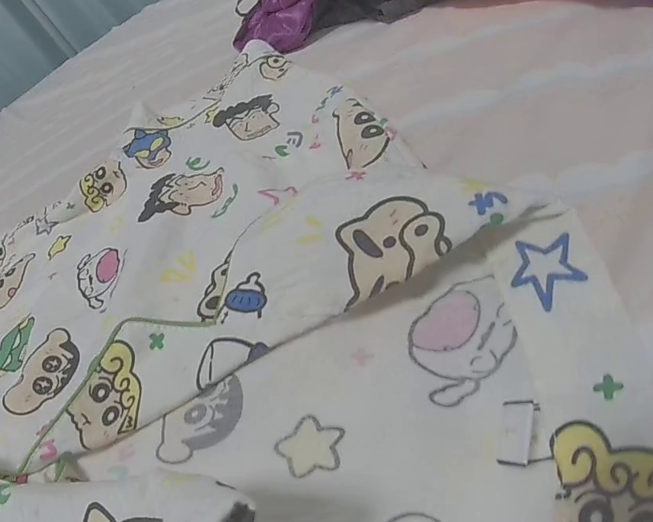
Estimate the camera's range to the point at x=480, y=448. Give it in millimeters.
108

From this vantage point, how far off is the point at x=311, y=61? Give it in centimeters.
31.6

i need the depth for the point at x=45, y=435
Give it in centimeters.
14.3

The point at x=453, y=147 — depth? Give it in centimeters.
19.8

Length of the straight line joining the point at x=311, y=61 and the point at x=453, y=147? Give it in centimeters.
17.0

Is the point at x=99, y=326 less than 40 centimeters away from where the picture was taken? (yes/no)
yes

